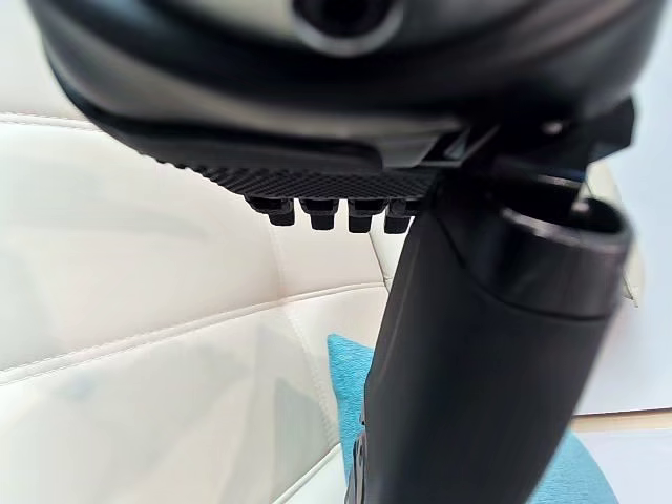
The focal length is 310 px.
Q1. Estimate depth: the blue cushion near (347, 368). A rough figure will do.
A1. 0.33 meters

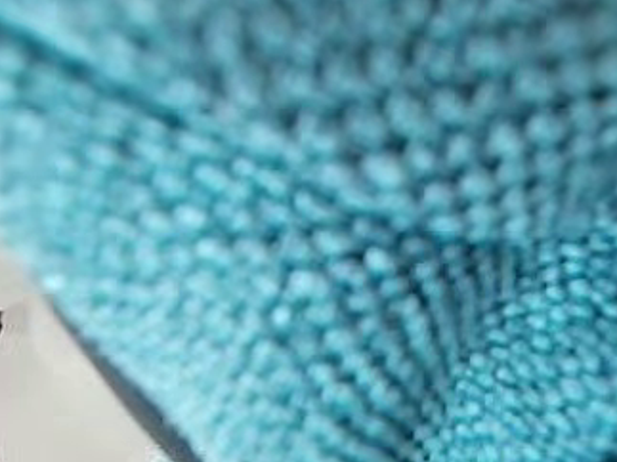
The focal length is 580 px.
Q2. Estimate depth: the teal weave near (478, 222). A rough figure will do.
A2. 0.05 meters

